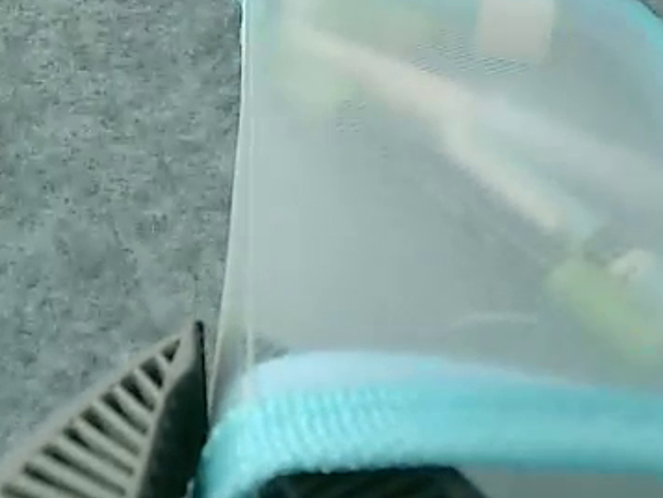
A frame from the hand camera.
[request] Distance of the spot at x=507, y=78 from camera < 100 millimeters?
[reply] no
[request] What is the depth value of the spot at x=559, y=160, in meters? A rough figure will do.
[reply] 0.24 meters
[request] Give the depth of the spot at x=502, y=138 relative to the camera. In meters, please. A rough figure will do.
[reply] 0.24 meters
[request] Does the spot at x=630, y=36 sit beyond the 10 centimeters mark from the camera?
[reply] yes
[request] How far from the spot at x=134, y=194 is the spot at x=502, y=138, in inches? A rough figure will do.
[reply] 4 inches
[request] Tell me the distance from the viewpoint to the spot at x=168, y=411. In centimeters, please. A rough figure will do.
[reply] 11 centimeters
